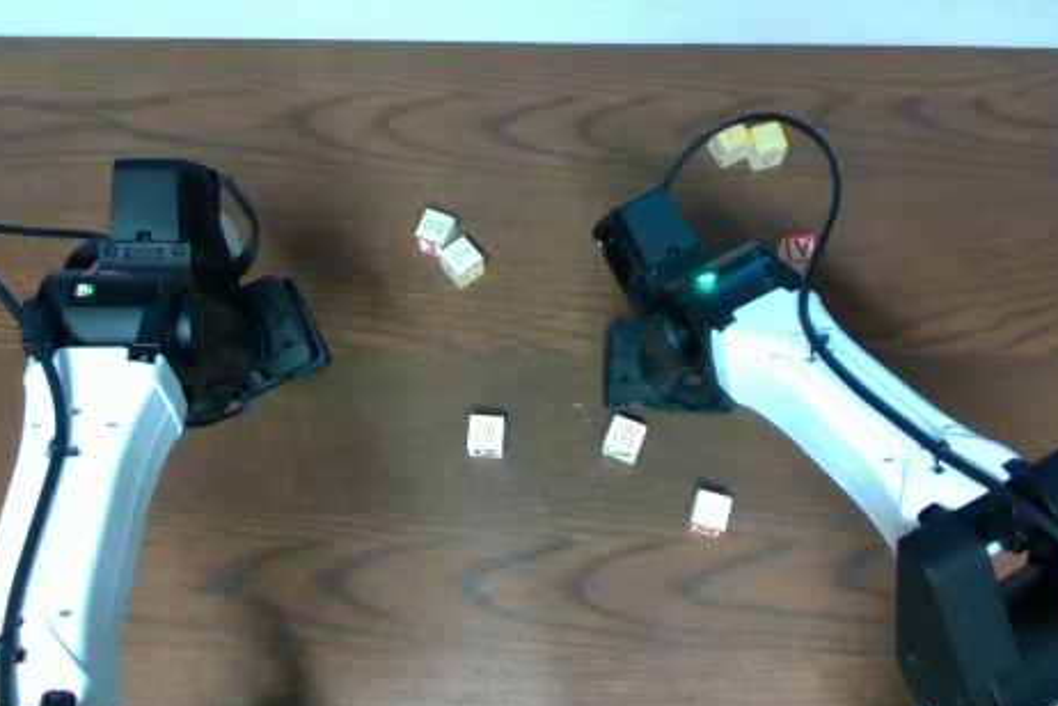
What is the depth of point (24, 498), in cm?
45.9
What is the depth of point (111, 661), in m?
0.456
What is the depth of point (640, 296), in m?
0.706
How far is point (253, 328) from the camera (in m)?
0.679
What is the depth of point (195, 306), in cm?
54.4
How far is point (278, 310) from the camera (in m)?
0.698
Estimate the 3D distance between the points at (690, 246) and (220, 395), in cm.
32.7
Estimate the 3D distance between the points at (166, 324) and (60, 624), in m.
0.159
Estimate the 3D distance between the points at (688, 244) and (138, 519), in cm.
37.8
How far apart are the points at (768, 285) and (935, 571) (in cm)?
21.4
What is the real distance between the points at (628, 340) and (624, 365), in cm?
2.0
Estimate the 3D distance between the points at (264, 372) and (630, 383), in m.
0.270
